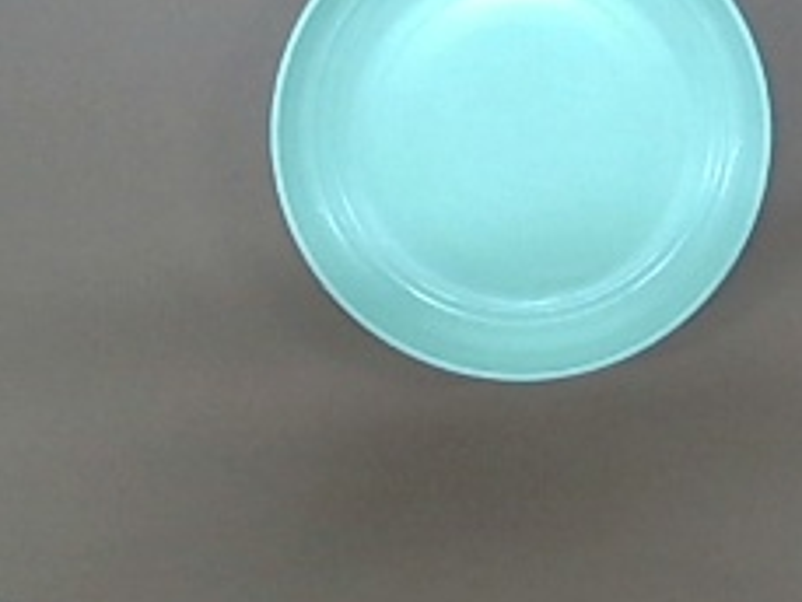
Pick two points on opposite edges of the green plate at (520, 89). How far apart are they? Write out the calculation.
True size ≈ 19.6 cm
Edge pixels: (271, 134), (768, 134)
Size in the image = 768 − 271 = 497 px
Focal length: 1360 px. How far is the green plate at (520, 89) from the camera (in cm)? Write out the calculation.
Depth = focal length × true size / size in the image = 1360 × 19.6 / 497 = 53.6 cm
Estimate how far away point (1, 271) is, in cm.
56.8
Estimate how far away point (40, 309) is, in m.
0.569
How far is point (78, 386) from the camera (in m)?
0.573
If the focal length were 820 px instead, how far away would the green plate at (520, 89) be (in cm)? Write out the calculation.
Depth = focal length × true size / size in the image = 820 × 19.6 / 497 = 32.3 cm
